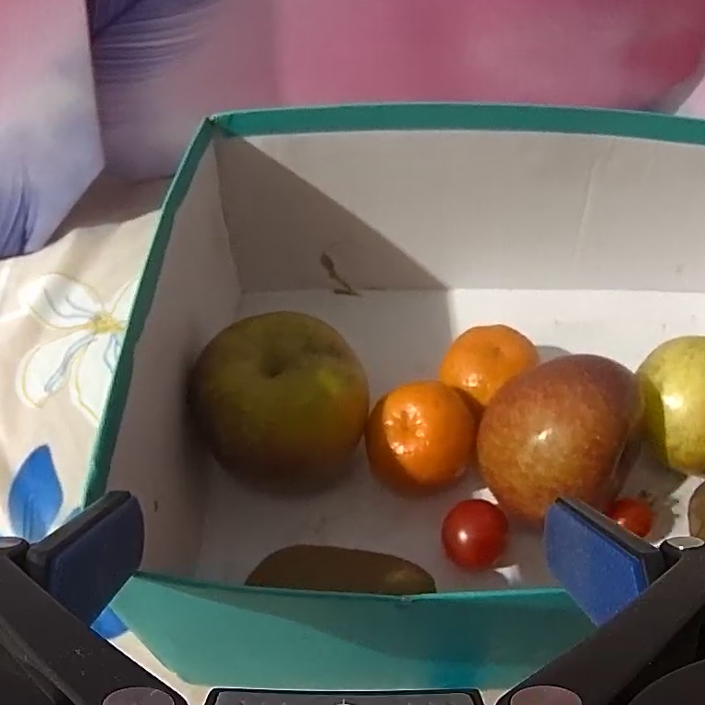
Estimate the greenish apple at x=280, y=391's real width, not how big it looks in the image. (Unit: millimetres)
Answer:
66 millimetres
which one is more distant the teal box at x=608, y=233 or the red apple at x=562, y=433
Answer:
The teal box
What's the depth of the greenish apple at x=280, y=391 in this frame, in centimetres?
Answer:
24.4 centimetres
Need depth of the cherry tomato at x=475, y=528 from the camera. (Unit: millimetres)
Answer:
243 millimetres
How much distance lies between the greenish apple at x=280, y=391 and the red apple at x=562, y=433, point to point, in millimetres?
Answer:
99 millimetres
